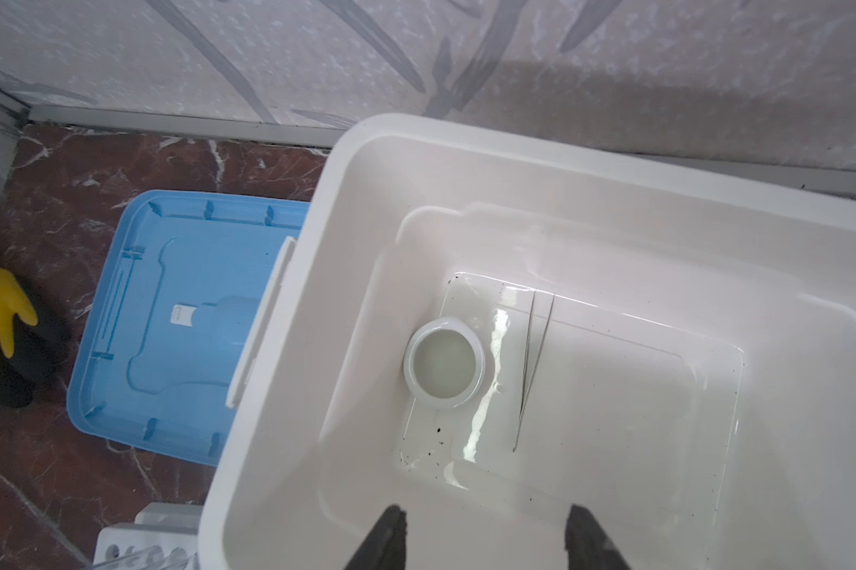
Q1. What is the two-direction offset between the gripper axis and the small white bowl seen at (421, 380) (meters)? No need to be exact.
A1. 0.05 m left / 0.10 m down.

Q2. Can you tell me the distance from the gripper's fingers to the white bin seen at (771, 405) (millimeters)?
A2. Around 278 mm.

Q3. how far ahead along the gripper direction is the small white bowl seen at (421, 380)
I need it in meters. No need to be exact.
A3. Around 0.19 m.

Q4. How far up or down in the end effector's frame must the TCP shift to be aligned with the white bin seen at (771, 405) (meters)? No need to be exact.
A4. 0.09 m down.

